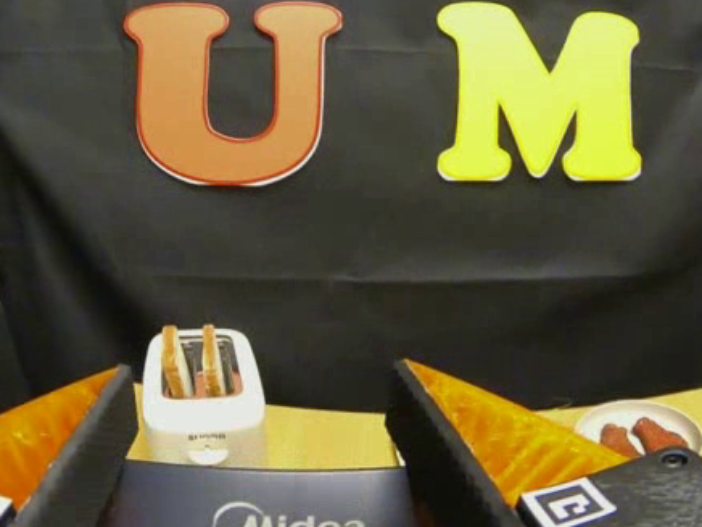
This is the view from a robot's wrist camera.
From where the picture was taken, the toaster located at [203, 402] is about 48 centimeters away.
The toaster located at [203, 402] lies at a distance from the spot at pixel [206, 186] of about 38 centimeters.
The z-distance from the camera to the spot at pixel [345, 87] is 69 centimeters.
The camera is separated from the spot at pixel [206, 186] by 72 centimeters.
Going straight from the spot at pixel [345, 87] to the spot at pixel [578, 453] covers 68 centimeters.
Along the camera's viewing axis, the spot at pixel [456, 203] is 76 centimeters out.
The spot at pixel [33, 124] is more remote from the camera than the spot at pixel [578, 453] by 54 centimeters.
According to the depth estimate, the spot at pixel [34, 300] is 76 centimeters from the camera.
